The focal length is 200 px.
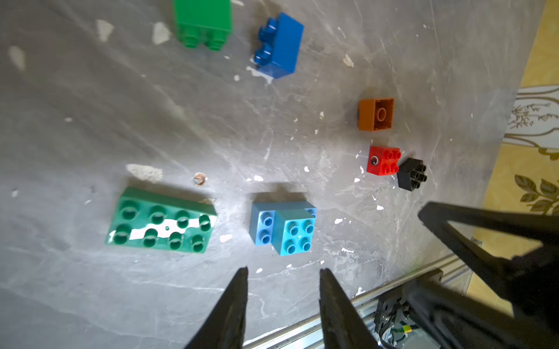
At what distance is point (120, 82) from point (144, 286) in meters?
0.15

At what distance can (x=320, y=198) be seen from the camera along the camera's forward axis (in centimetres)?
22.5

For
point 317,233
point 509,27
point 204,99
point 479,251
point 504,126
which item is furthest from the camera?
point 504,126

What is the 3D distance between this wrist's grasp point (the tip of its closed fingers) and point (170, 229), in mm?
92

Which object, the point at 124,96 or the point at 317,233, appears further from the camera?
the point at 317,233

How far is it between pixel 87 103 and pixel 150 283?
0.435 ft

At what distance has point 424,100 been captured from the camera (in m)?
0.28

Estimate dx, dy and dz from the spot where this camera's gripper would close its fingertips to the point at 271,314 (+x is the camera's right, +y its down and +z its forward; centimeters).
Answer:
(-1.1, 10.9, 13.4)

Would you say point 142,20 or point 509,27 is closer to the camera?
point 142,20

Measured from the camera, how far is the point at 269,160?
18.5 centimetres

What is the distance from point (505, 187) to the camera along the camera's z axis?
485 millimetres

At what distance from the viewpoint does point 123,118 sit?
13.0 centimetres

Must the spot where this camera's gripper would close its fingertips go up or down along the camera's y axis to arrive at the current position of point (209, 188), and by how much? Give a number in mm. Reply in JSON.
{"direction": "up", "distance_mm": 36}

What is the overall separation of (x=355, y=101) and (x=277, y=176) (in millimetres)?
120

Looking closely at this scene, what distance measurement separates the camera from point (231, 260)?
0.621 ft

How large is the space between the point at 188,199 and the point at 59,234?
78 millimetres

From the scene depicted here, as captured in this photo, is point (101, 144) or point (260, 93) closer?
point (101, 144)

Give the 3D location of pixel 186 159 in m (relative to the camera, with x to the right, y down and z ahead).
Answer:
(-0.073, -0.007, 0.152)

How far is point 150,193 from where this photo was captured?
144 millimetres

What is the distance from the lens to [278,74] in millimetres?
156

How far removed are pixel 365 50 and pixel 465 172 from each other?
0.35m

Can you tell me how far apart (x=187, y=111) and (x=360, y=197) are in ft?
0.72

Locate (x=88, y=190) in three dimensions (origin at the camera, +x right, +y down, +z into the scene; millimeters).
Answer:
(-128, 13, 129)

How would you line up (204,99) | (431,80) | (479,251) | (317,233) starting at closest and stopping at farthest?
1. (479,251)
2. (204,99)
3. (317,233)
4. (431,80)

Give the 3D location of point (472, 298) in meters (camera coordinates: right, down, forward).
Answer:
(0.113, 0.072, 0.115)

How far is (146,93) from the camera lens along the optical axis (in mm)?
132

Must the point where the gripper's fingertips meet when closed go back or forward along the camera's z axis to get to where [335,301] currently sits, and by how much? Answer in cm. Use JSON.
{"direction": "back", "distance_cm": 2.4}
